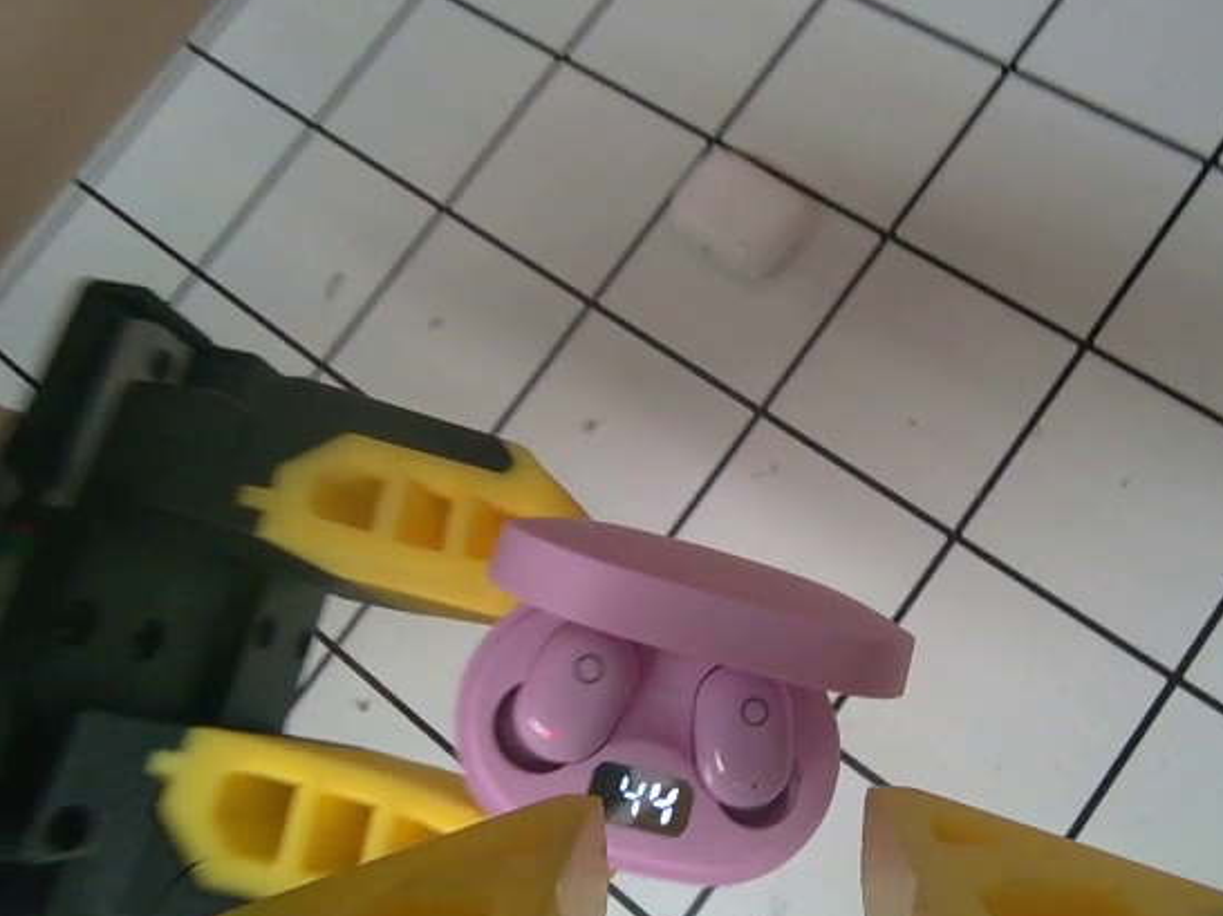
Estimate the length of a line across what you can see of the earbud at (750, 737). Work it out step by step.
Actual span ≈ 1.5 cm
Edge pixels: (693, 737), (791, 737)
Apparent span = 791 - 693 = 98 px
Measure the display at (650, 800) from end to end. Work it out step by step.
Actual span ≈ 1.5 cm
Edge pixels: (589, 787), (690, 810)
Apparent span = √((690 - 589)² + (810 - 787)²) = 104 px
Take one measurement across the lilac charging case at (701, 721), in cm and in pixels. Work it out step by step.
Actual span ≈ 5.8 cm
Edge pixels: (476, 651), (837, 763)
Apparent span = √((837 - 476)² + (763 - 651)²) = 378 px
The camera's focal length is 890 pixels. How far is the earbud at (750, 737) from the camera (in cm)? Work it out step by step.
Distance = focal length × actual span / apparent span = 890 × 1.5 / 98 = 13.6 cm
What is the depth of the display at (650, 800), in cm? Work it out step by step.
Distance = focal length × actual span / apparent span = 890 × 1.5 / 104 = 12.8 cm
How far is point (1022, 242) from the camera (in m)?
0.390
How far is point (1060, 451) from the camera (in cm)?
36.7
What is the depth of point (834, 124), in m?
0.419
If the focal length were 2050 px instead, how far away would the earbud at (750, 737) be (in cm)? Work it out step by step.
Distance = focal length × actual span / apparent span = 2050 × 1.5 / 98 = 31.4 cm
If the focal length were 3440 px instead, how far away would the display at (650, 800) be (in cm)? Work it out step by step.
Distance = focal length × actual span / apparent span = 3440 × 1.5 / 104 = 49.6 cm
